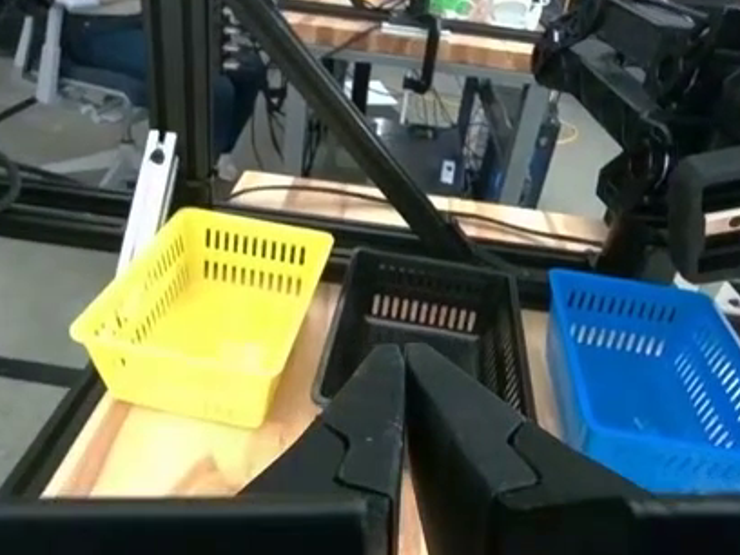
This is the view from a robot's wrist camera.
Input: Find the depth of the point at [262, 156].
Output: 1.98 m.
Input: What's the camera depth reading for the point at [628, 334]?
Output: 0.43 m.
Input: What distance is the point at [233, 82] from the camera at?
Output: 1.55 m.
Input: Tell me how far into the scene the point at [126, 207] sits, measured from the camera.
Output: 0.50 m.
